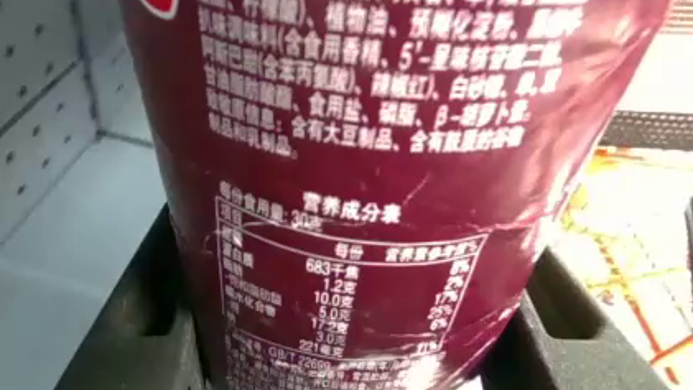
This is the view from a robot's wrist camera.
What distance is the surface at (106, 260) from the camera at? 0.278 meters
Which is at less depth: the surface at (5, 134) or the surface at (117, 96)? The surface at (5, 134)
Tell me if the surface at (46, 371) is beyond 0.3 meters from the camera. No
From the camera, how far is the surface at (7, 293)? 0.250 meters
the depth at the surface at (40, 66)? 0.308 meters
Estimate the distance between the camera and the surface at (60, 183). 0.310 meters
